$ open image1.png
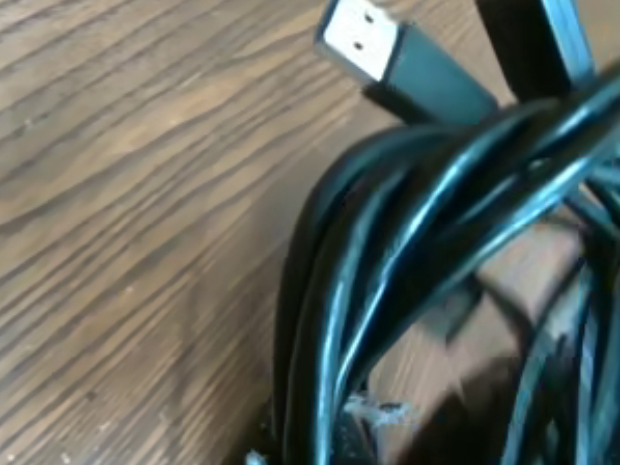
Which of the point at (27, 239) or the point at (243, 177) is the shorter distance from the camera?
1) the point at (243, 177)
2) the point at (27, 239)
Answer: 2
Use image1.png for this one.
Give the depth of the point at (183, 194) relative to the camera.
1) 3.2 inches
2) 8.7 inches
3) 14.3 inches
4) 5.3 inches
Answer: 2
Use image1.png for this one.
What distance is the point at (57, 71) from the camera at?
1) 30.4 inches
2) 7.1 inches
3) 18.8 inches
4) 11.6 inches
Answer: 2
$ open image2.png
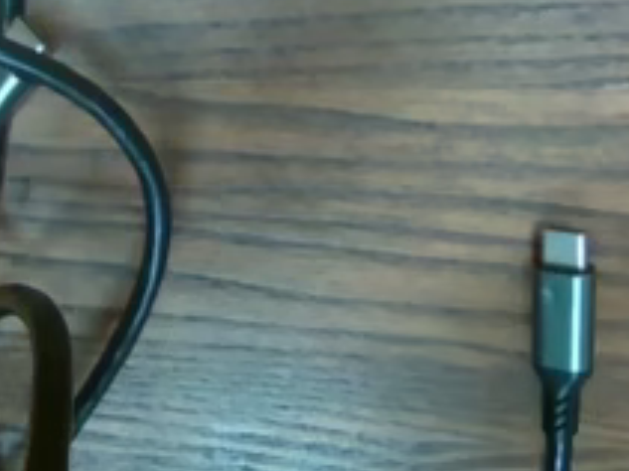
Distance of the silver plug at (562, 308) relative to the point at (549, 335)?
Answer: 0.2 inches.
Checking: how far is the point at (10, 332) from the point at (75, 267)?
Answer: 0.8 inches.
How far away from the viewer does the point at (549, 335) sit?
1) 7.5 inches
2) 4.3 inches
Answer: 1
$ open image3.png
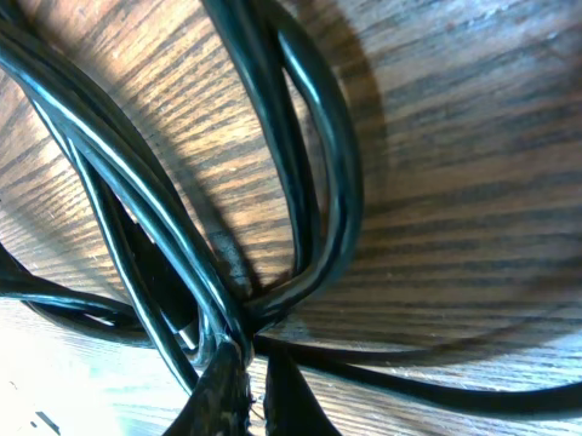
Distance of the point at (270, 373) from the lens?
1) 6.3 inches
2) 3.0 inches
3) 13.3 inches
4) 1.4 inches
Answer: 2
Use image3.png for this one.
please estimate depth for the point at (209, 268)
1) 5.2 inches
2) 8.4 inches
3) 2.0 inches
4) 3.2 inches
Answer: 4
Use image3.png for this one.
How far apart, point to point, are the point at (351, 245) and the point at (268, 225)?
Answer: 0.8 inches.
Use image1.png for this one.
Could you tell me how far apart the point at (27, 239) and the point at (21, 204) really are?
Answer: 0.4 inches.
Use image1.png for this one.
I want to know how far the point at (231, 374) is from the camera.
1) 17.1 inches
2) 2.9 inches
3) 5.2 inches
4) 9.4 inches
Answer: 4
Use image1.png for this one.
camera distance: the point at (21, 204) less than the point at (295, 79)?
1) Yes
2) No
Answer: 1
